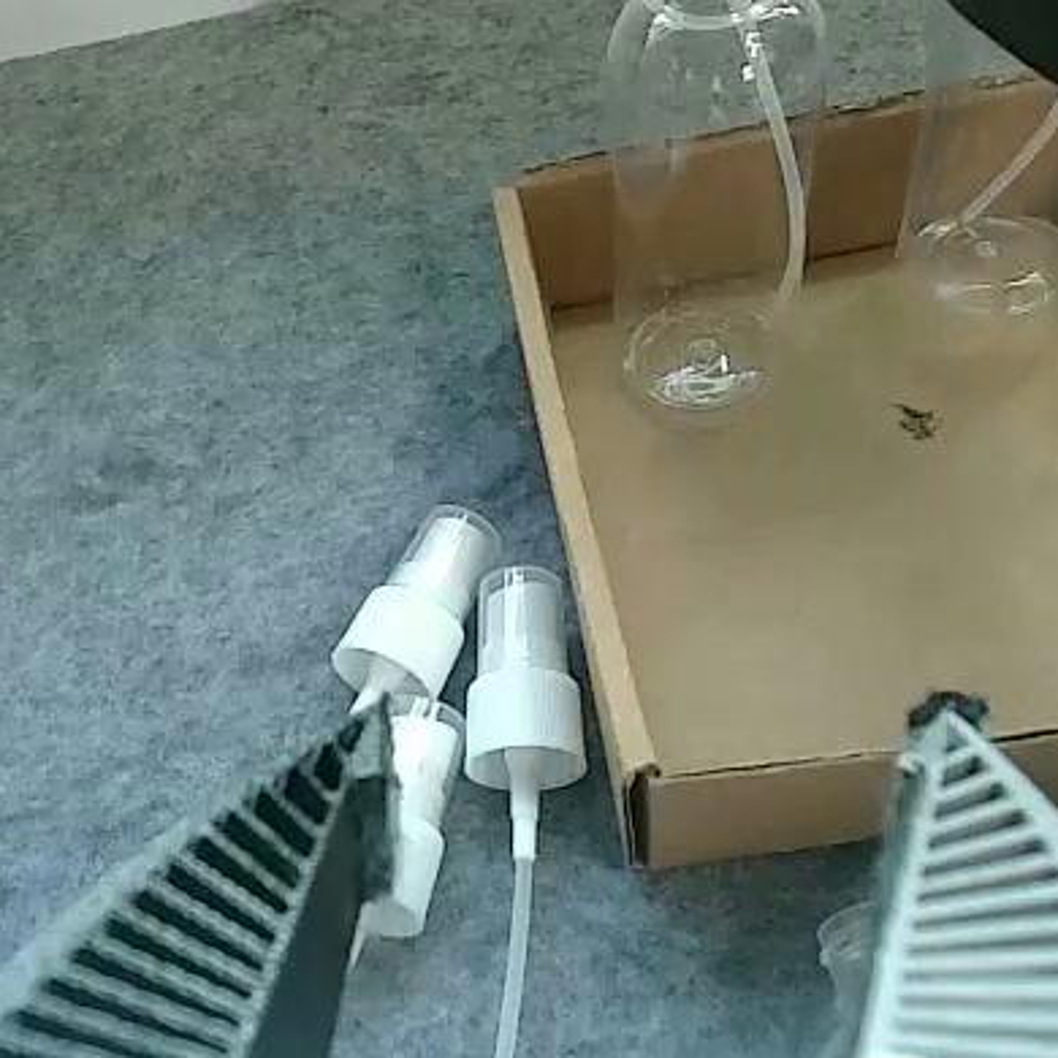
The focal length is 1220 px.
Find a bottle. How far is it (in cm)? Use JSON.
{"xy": [717, 39], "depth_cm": 21.7}
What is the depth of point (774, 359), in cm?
29.0
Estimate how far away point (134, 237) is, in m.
0.356
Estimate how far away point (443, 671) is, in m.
0.243
